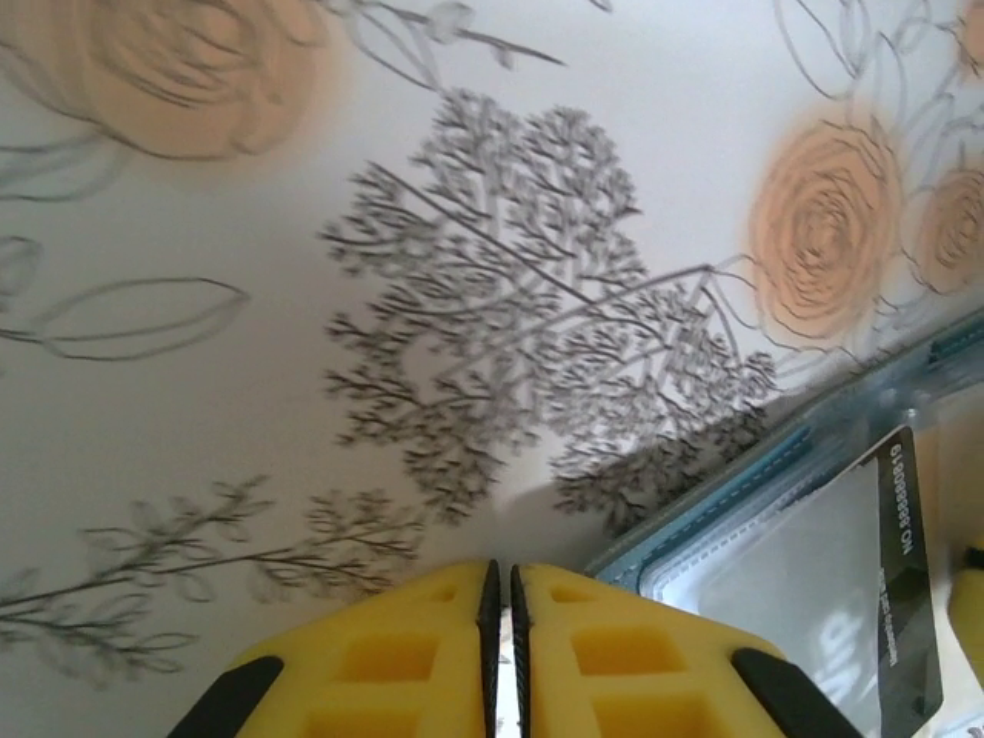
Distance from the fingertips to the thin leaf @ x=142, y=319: 2.5 inches.
